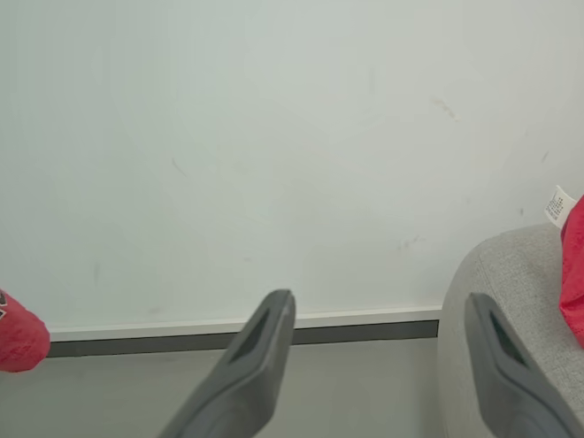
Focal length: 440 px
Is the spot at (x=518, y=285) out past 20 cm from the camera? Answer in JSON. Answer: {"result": true}
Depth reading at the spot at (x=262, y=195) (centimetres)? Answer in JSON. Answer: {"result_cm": 74.8}
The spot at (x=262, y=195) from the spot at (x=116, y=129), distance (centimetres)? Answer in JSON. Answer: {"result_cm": 23.6}
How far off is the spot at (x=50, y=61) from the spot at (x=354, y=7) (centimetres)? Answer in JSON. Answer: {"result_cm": 44.6}
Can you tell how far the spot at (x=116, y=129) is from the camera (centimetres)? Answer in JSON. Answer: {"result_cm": 75.0}
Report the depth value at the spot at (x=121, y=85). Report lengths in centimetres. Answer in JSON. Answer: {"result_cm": 72.2}
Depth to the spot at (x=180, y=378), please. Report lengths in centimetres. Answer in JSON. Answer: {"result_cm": 83.8}
